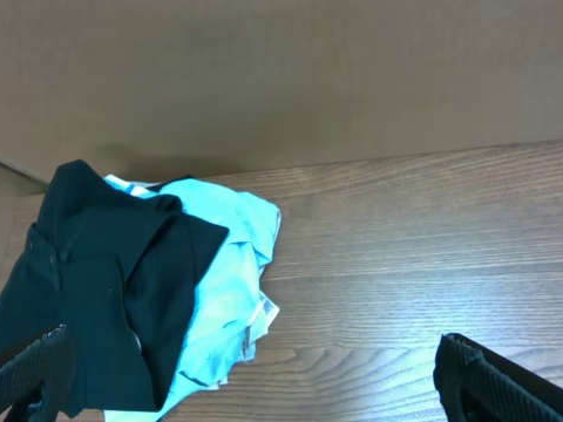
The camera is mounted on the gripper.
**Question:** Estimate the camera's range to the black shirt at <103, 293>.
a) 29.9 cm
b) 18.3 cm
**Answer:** a

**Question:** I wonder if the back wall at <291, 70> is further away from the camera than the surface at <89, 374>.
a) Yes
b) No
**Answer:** a

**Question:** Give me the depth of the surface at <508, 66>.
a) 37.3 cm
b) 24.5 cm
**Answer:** a

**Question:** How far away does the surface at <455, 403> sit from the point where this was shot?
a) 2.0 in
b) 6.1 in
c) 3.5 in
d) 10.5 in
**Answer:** c

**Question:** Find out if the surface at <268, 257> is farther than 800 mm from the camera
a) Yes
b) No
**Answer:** b

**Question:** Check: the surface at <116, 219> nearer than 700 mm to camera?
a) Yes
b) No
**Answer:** a

